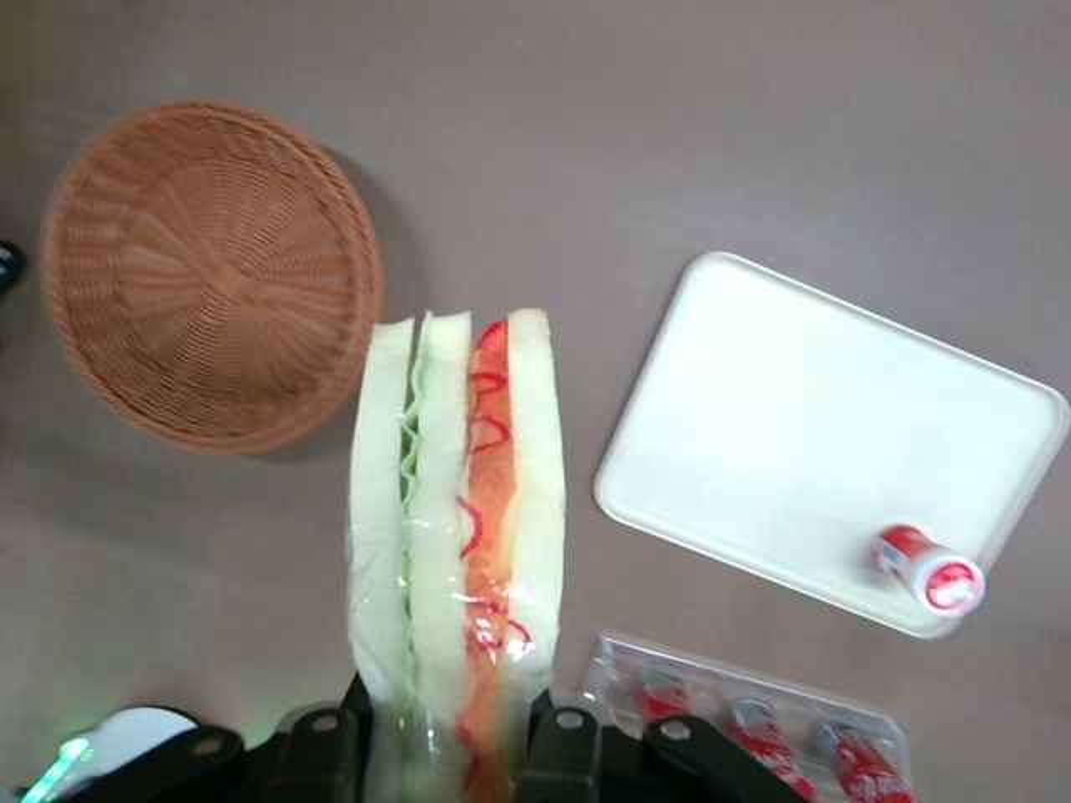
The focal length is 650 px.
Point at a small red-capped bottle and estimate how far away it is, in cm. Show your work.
Pixel: (926, 567)
Edges: (912, 595), (942, 545)
Size in pixels = √((942 − 912)² + (595 − 545)²) = 58 px
Real size ≈ 5.2 cm
Depth = focal length × real size / size in pixels = 650 × 5.2 / 58 = 58.3 cm
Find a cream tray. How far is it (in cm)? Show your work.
Pixel: (787, 419)
Edges: (640, 373), (1013, 529)
Size in pixels = √((1013 − 640)² + (529 − 373)²) = 404 px
Real size ≈ 38.7 cm
Depth = focal length × real size / size in pixels = 650 × 38.7 / 404 = 62.3 cm
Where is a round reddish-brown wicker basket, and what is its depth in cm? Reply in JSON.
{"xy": [210, 273], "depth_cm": 57.8}
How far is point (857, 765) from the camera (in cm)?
62.0
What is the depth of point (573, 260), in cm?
58.3
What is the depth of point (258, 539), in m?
0.64
